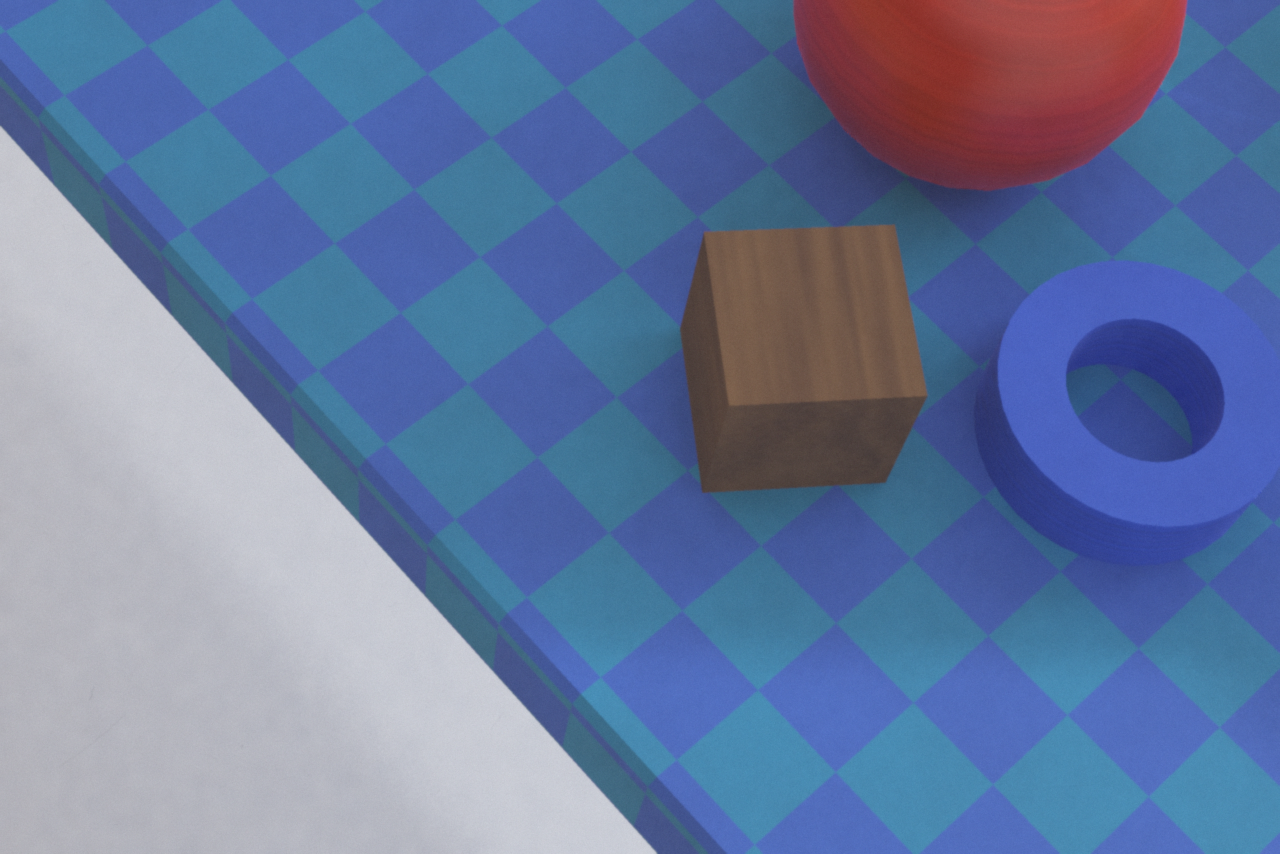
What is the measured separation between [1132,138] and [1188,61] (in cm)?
2.7

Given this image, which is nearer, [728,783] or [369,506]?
[728,783]

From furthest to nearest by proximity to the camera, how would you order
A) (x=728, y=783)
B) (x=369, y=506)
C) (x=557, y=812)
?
(x=557, y=812) > (x=369, y=506) > (x=728, y=783)

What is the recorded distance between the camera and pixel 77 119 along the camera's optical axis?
44.1 cm

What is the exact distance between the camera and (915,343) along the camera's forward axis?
1.294 ft

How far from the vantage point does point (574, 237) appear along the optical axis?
0.44 meters

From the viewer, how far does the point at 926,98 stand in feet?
1.34

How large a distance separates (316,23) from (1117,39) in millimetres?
171

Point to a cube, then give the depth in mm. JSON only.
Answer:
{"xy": [800, 357], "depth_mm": 390}

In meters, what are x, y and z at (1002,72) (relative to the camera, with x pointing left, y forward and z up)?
(-0.069, 0.401, 0.067)

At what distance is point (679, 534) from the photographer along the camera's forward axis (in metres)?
0.41

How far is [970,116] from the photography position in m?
0.41

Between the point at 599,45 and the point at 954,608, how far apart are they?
14.8 centimetres

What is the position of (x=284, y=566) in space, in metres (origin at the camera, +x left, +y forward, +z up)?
(0.205, 1.224, -0.081)

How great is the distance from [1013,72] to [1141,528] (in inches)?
3.55

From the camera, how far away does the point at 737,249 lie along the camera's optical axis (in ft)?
1.31

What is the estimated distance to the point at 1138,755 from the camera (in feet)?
1.32

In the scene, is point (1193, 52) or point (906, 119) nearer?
point (906, 119)
